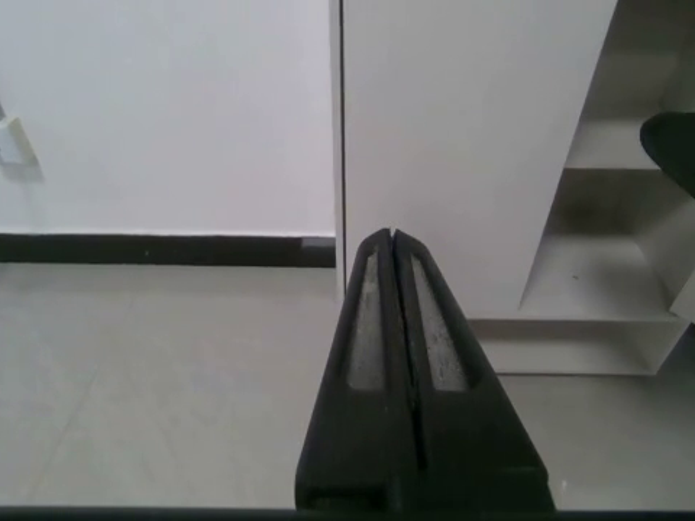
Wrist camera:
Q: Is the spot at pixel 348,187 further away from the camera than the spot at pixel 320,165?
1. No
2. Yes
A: 1.
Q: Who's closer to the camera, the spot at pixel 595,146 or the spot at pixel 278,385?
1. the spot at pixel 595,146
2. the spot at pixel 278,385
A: 1.
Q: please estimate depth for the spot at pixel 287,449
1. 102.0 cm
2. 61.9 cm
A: 2.
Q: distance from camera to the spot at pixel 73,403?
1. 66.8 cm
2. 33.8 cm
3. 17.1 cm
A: 1.
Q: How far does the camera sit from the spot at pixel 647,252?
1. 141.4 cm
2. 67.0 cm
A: 2.
